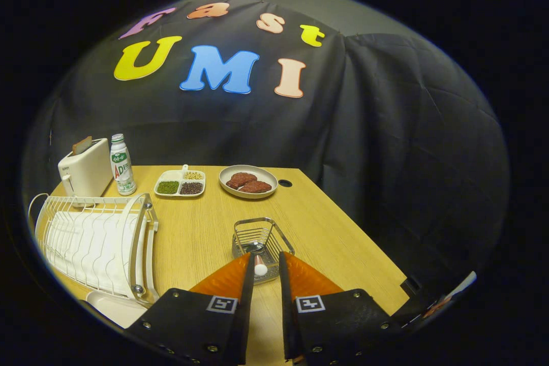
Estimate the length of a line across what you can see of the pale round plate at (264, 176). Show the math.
True span ≈ 19.6 cm
Opposite edges: (219, 176), (276, 187)
Apparent span = √((276 − 219)² + (187 − 176)²) = 58 px
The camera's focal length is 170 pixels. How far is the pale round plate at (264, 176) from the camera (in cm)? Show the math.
Distance = focal length × true span / apparent span = 170 × 19.6 / 58 = 57.4 cm
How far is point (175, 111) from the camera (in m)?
0.569
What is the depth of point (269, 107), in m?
0.745
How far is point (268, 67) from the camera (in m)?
0.624
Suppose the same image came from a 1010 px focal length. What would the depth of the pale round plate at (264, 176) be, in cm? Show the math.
Distance = focal length × true span / apparent span = 1010 × 19.6 / 58 = 341.3 cm
